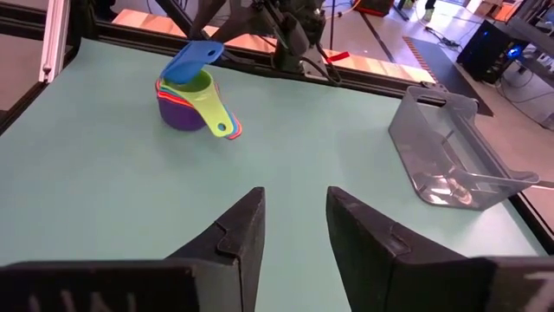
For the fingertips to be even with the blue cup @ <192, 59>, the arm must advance 9.4 inches.
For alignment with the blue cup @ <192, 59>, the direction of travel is left.
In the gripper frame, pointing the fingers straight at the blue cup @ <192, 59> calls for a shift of 4.1 inches left and 1.7 inches up.
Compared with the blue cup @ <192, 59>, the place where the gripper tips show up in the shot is lower.
